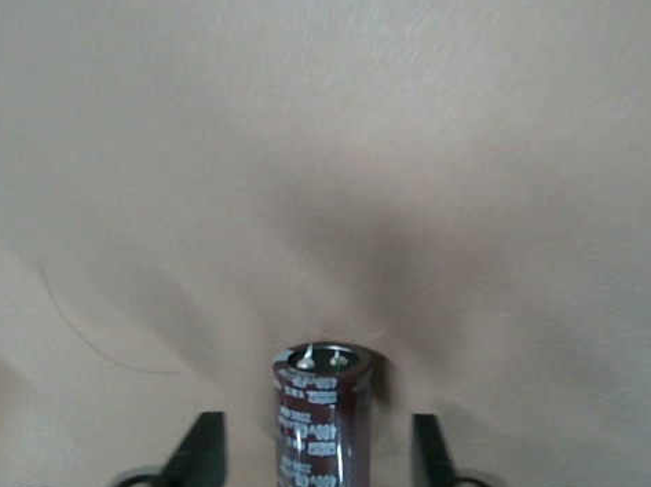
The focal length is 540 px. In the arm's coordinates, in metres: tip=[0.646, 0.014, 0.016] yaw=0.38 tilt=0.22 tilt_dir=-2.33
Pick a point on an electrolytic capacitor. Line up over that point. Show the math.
Electrolytic capacitor: at (321, 431)
Going straight down, the gripper lands at: (316, 457)
Offset right in the image ≈ 0.005 m
Offset up in the image ≈ 0.014 m
Image right, in the arm's axes = (cos(yaw), sin(yaw)) = (cos(0.38), sin(0.38)) = (0.929, 0.371)
Image up, in the arm's axes = (-sin(yaw), cos(yaw)) = (-0.371, 0.929)
Move = offset right * image right + offset up * image up = 0.005 * (0.929, 0.371) + 0.014 * (-0.371, 0.929) = (-0.001, 0.015) m
Goal = tip + move = (0.646, 0.014) + (-0.001, 0.015) = (0.645, 0.029) m
Distance to move = sqrt((-0.001)^2 + 0.015^2) = 0.015 m
Lined up to begin with (within 0.02 m)? 0.015 < 0.02, so yes
